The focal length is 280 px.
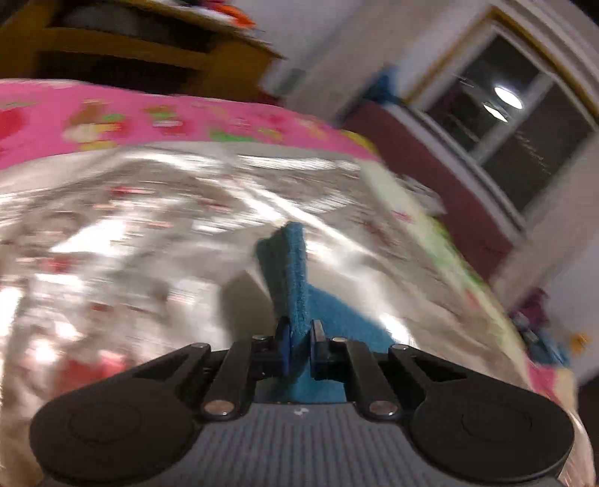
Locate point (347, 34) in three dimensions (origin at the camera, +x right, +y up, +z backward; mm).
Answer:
(343, 1679, -1551)

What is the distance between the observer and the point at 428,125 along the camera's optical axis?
178.0 centimetres

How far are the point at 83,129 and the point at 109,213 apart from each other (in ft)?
0.506

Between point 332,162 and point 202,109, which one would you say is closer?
point 202,109

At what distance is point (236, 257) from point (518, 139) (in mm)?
2451

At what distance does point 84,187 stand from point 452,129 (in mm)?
2400

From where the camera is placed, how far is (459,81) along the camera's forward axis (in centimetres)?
169.5

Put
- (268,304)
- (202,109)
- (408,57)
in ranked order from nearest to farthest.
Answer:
(268,304) < (202,109) < (408,57)

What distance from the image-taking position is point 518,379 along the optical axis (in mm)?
650

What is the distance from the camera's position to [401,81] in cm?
173.9

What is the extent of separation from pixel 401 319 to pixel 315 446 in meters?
0.347

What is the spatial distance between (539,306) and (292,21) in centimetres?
259.7

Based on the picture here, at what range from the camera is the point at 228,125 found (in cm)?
47.1

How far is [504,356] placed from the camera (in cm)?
67.8

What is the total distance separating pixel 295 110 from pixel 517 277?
2.024 m

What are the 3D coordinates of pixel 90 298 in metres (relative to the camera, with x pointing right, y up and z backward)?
(-0.145, -0.027, -0.150)

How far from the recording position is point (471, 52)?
150.3 centimetres

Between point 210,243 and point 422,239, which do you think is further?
point 422,239

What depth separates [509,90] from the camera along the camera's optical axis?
152.8 cm

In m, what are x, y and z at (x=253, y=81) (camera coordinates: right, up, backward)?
(-0.206, 0.774, -1.020)

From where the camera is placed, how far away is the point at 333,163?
64.9cm

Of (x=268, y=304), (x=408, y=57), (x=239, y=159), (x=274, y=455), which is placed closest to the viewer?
(x=274, y=455)

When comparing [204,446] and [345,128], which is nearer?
[204,446]
